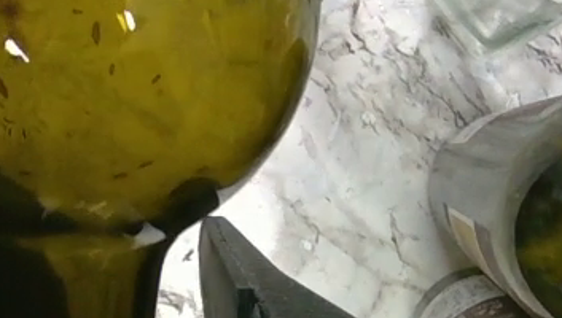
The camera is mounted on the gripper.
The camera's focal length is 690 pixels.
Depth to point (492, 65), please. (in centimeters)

37.1

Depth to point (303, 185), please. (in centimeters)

38.1

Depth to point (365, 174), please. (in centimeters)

37.8

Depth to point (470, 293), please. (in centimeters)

31.2

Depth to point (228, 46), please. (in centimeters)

8.7

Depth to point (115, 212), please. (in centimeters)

9.0

